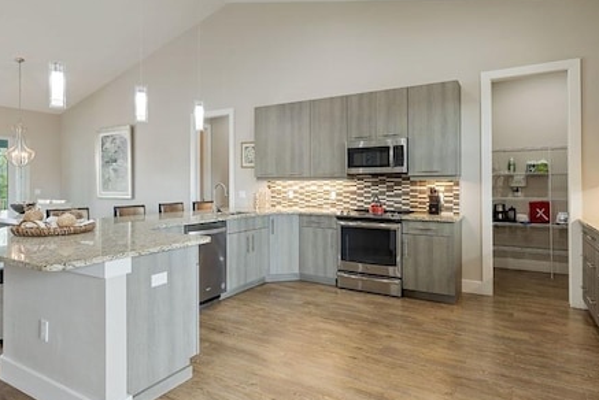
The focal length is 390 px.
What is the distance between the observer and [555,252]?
18.8 feet

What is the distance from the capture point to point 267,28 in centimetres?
566

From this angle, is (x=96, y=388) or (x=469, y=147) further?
(x=469, y=147)

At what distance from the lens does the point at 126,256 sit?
190 cm

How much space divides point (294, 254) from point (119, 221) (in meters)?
2.23

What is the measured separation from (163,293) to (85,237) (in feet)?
2.14

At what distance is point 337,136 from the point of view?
4927mm

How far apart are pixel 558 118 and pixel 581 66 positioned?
1.93 metres

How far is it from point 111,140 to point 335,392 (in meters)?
6.84

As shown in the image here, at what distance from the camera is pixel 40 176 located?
802 centimetres

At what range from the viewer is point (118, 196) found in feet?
24.1

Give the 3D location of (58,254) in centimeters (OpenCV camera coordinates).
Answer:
(-117, 26, 181)

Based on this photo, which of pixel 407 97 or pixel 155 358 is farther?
pixel 407 97

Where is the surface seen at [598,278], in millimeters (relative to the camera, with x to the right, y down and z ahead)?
(2382, 631, 3236)

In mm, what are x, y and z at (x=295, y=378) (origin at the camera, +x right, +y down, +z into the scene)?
(-34, 1147, 2487)

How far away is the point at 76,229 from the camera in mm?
2522

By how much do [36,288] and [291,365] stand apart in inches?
65.9

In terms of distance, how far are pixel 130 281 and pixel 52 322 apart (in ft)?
1.74

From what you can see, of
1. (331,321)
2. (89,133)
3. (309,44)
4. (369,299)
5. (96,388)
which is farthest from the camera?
(89,133)

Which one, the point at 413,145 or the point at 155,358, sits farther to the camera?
the point at 413,145

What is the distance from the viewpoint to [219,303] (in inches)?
160

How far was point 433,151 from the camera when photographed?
14.4ft

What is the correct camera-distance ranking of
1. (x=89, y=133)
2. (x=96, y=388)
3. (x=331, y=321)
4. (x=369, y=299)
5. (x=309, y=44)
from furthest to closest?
(x=89, y=133), (x=309, y=44), (x=369, y=299), (x=331, y=321), (x=96, y=388)
